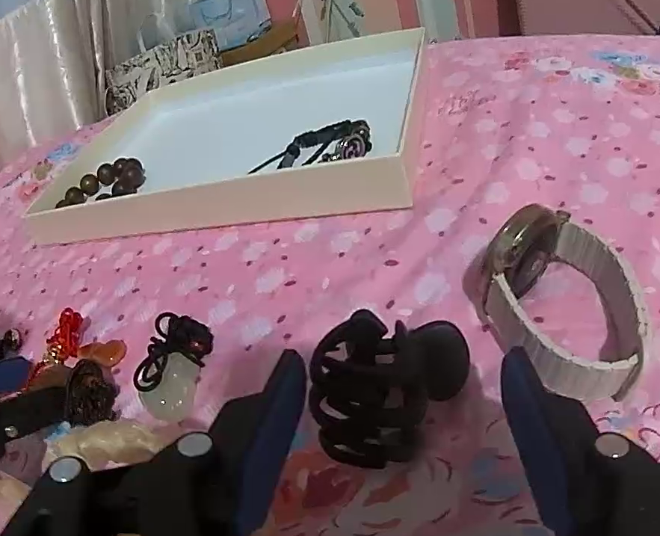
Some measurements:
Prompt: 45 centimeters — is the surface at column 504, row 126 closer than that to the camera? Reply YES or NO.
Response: YES

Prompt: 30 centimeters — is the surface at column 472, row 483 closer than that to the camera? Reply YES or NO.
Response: YES

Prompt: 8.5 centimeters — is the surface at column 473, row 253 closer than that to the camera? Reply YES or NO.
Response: NO

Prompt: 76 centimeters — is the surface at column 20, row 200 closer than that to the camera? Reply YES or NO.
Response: YES

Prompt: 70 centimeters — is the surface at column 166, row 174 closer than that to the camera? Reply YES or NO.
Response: YES

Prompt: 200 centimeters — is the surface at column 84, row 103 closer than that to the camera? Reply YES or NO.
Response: YES

